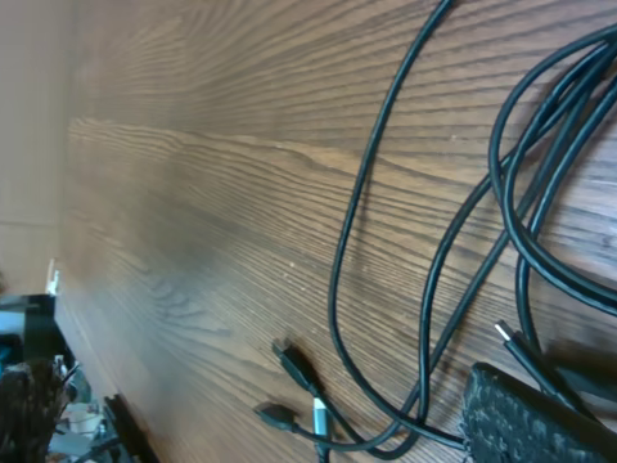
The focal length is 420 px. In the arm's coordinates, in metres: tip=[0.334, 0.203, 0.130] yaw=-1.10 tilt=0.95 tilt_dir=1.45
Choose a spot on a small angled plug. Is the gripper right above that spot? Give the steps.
Small angled plug: pixel (275, 413)
Spot straight below the gripper: (508, 317)
Offset right in the picture ≈ -0.154 m
Offset up in the picture ≈ -0.087 m
Picture right, in the arm's axes = (cos(yaw), sin(yaw)) = (cos(-1.10), sin(-1.10)) = (0.454, -0.891)
Picture up, in the arm's axes = (-sin(yaw), cos(yaw)) = (0.891, 0.454)
Move = offset right * picture right + offset up * picture up = -0.154 * (0.454, -0.891) + (-0.087) * (0.891, 0.454) = (-0.147, 0.098) m
Goal = tip + move = (0.334, 0.203) + (-0.147, 0.098) = (0.187, 0.301) m
Length of the move = sqrt((-0.147)^2 + 0.098^2) = 0.177 m
Lined up (within 0.02 m)? 0.177 >= 0.02, so no
